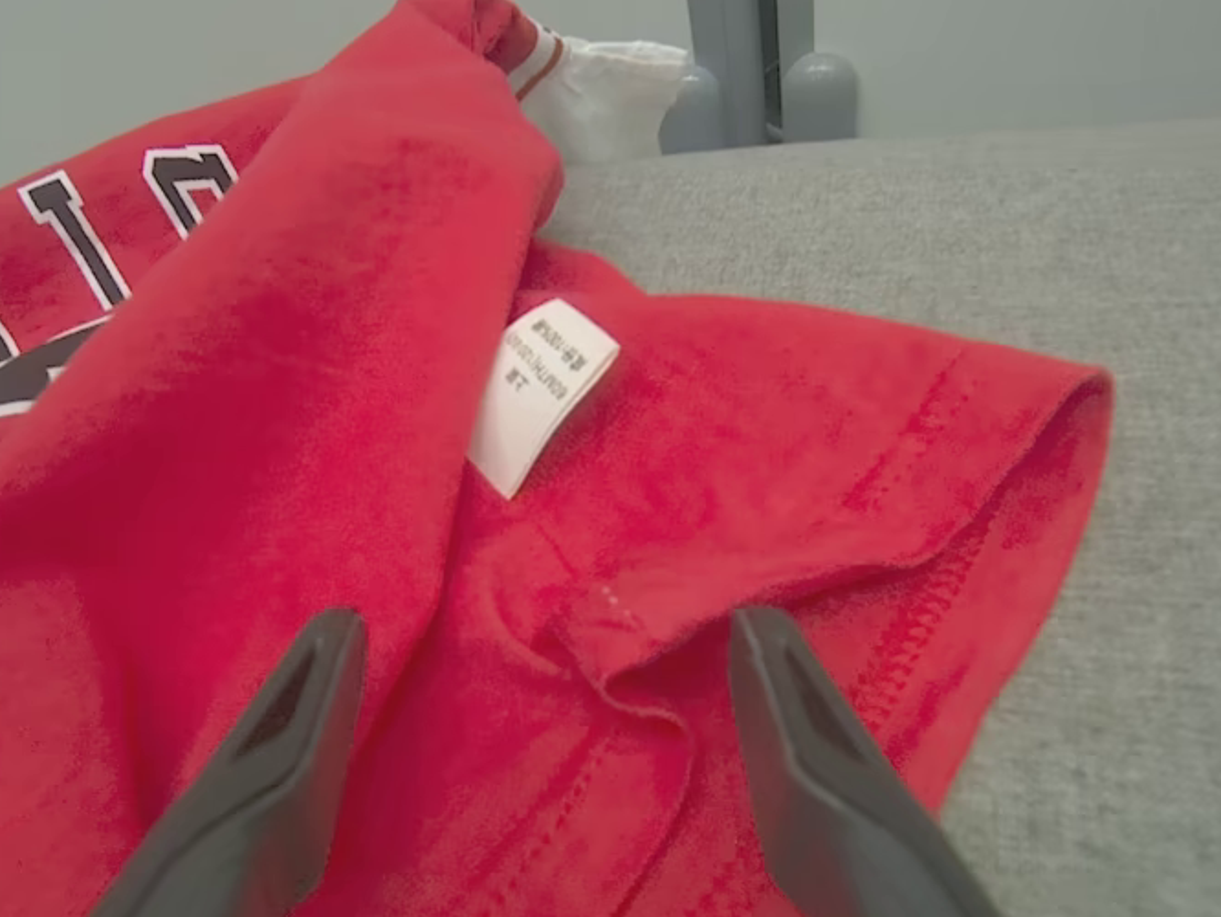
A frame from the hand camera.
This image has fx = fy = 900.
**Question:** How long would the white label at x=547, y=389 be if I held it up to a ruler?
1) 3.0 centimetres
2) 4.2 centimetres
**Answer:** 1

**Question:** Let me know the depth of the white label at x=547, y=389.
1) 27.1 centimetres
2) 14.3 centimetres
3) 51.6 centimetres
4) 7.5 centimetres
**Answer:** 2

